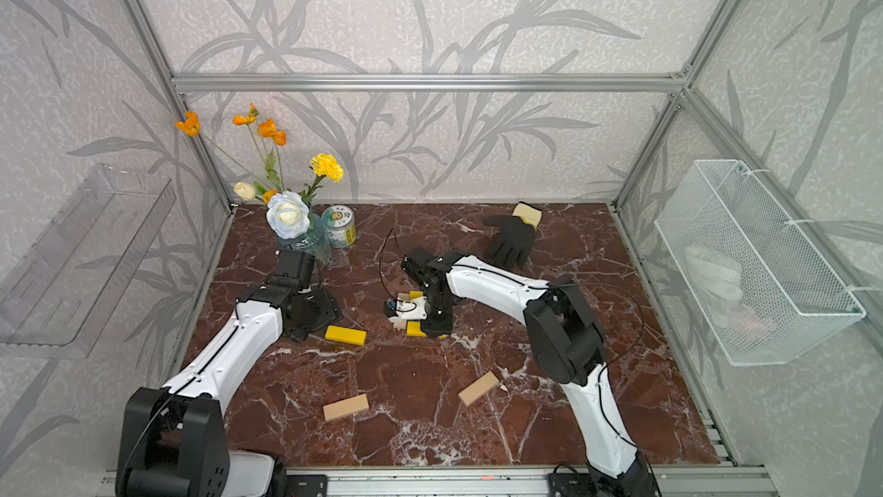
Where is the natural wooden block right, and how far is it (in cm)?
(472, 393), 87.5 cm
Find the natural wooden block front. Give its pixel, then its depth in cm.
(358, 403), 85.8 cm
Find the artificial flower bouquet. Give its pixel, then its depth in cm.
(289, 216), 75.6 cm
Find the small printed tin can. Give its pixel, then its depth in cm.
(339, 221), 107.6 cm
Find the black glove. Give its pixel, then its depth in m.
(512, 237), 1.157 m
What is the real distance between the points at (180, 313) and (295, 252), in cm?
53.0
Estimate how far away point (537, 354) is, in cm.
59.0
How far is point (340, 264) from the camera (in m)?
1.093
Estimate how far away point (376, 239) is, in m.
1.152
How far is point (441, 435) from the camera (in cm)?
82.3
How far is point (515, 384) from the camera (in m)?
0.892
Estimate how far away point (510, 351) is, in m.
0.939
